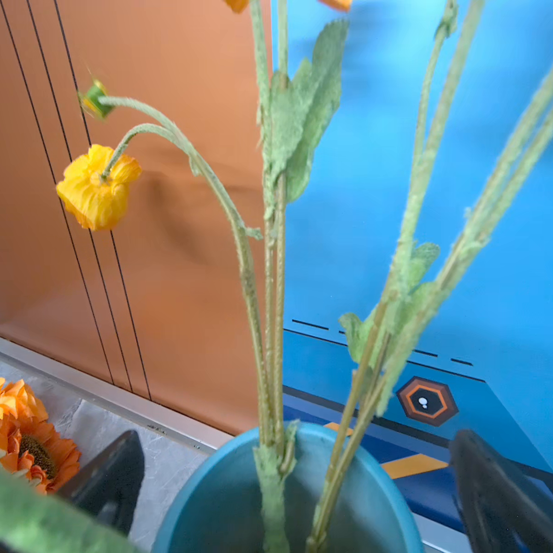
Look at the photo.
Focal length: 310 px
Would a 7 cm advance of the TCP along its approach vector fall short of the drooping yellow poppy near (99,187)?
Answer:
yep
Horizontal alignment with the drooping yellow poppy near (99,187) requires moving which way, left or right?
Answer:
Hmm, left.
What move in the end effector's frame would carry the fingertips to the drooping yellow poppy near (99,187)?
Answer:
Move 14.3 cm to the left, 3.3 cm up and 16.9 cm forward.
